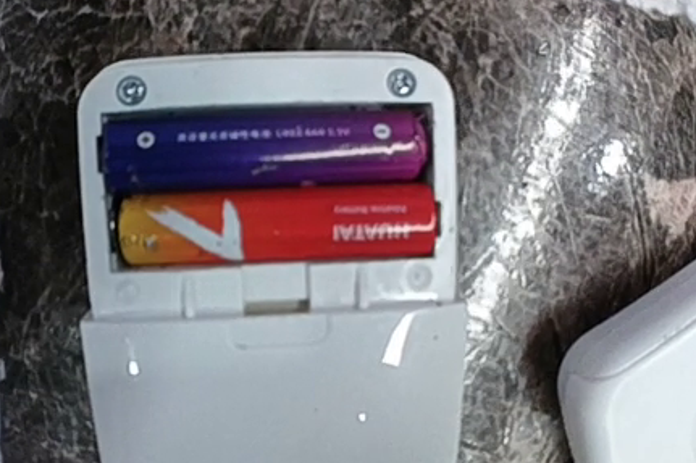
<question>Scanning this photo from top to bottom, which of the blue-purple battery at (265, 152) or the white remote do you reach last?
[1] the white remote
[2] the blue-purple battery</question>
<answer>[1] the white remote</answer>
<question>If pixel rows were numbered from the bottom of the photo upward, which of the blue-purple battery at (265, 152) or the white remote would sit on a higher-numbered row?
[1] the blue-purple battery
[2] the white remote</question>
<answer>[1] the blue-purple battery</answer>
